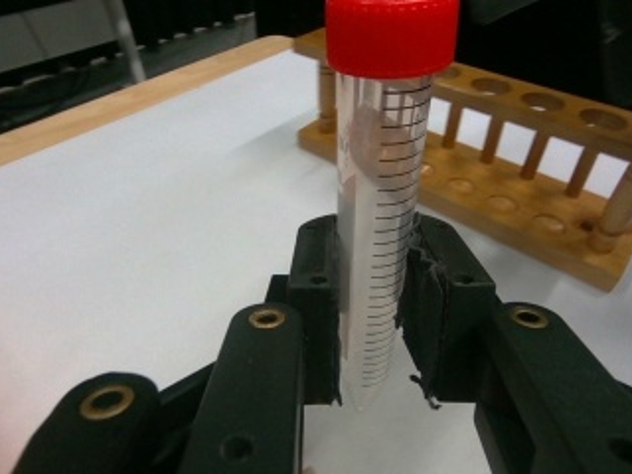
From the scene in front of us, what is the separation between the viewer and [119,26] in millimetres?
1543

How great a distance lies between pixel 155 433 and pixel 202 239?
0.729ft

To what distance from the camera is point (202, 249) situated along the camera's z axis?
0.881 ft

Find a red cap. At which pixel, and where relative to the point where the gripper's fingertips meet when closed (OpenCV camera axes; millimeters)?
(392,40), offset (-3, -35, -54)

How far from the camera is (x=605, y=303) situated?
0.755 feet

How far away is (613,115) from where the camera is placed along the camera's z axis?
0.689 feet

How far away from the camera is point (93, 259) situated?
26.6 cm

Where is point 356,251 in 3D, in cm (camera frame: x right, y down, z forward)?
(0.8, 0.3, 8.5)

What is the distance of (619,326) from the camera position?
0.219 metres

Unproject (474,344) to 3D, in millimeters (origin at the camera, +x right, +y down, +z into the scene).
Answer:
(28, 19, 75)

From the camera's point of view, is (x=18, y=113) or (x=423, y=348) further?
(x=18, y=113)

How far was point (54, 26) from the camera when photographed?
4.887 feet

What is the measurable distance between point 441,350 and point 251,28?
2.586 metres

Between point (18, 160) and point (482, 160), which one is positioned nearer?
point (482, 160)

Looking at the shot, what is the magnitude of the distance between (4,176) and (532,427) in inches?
15.24

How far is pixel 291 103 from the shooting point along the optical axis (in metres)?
0.406

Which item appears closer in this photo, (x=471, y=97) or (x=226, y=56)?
(x=471, y=97)

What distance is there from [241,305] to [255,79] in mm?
290
